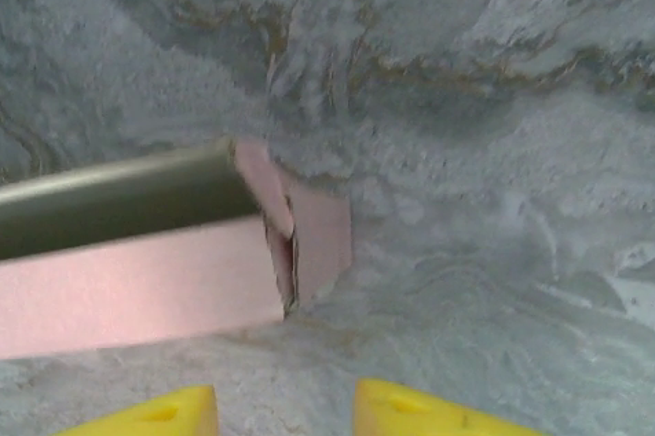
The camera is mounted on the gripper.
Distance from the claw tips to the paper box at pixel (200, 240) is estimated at 2.3 inches.
